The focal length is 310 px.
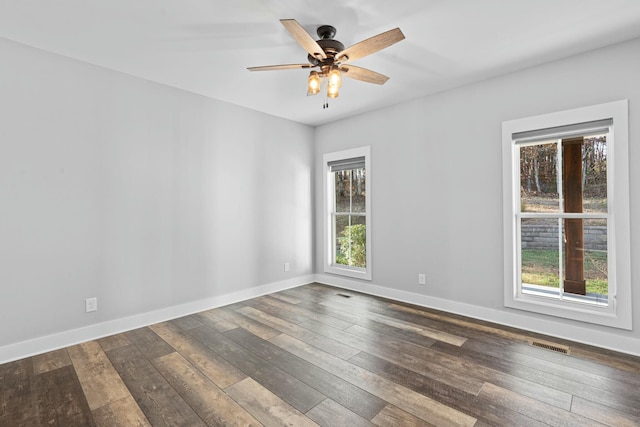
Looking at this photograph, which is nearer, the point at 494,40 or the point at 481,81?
the point at 494,40

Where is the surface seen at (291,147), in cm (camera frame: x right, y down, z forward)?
(-44, -103, 484)

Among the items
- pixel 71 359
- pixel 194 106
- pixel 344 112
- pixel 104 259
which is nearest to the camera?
pixel 71 359

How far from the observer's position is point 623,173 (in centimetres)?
260

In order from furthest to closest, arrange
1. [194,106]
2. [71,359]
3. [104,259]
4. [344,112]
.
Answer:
[344,112] > [194,106] > [104,259] > [71,359]

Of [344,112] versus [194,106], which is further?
[344,112]

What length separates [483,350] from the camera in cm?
264

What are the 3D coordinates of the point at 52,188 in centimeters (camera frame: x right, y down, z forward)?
(-238, -22, 276)

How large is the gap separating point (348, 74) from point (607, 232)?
267 cm

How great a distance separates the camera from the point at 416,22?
91.7 inches

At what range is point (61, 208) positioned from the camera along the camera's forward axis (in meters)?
2.80

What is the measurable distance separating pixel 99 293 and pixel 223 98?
255cm

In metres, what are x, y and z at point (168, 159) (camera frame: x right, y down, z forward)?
(-1.71, -0.61, 3.50)

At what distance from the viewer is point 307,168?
508 cm

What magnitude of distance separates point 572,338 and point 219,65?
4.17 metres

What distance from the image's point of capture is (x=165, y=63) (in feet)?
9.70

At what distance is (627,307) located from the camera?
2.58 metres

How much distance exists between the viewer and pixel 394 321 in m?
3.32

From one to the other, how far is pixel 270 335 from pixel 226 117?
8.93ft

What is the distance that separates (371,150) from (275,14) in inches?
96.9

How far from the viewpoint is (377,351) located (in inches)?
104

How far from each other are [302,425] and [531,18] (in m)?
3.16

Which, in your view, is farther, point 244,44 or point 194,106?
point 194,106
